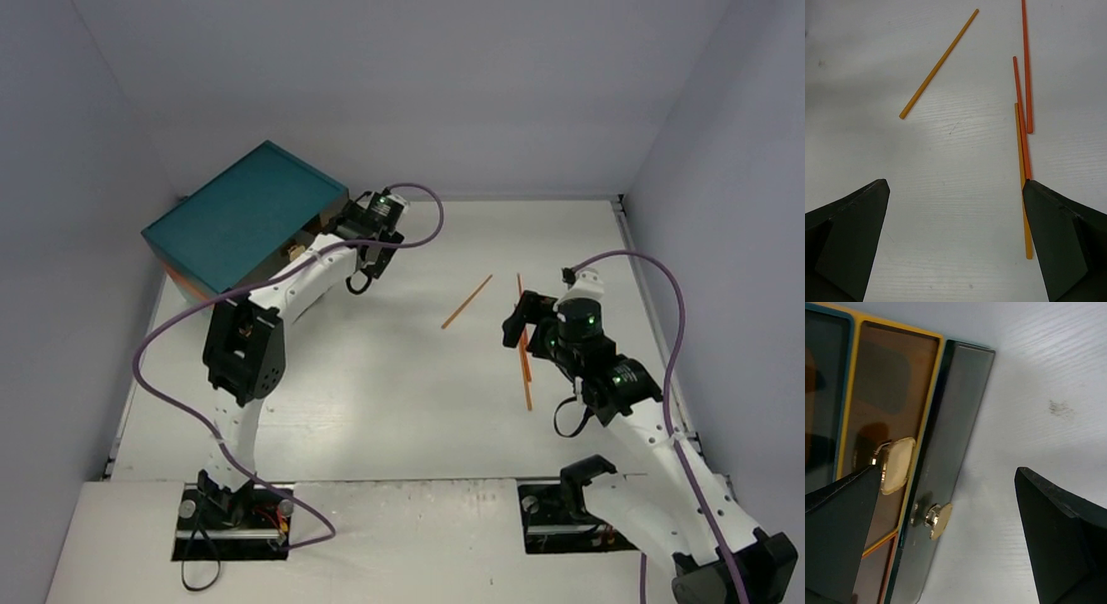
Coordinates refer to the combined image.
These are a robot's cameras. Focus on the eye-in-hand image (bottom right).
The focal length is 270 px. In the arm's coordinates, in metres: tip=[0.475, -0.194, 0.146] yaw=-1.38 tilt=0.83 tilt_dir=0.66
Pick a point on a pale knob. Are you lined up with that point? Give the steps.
Pale knob: pixel (939, 519)
Where the gripper would land if it went straight down: (1010, 440)
Gap right in the image: about -0.053 m
Gap up in the image: about -0.073 m
Image right, in the arm's axes = (cos(yaw), sin(yaw)) = (cos(-1.38), sin(-1.38)) = (0.190, -0.982)
Image up, in the arm's axes = (-sin(yaw), cos(yaw)) = (0.982, 0.190)
Move = gap right * image right + gap up * image up = -0.053 * (0.190, -0.982) + (-0.073) * (0.982, 0.190) = (-0.082, 0.038) m
Goal = tip + move = (0.475, -0.194) + (-0.082, 0.038) = (0.393, -0.156) m
Length of the move = sqrt((-0.082)^2 + 0.038^2) = 0.090 m
Lined up (within 0.02 m)? 0.090 >= 0.02, so no
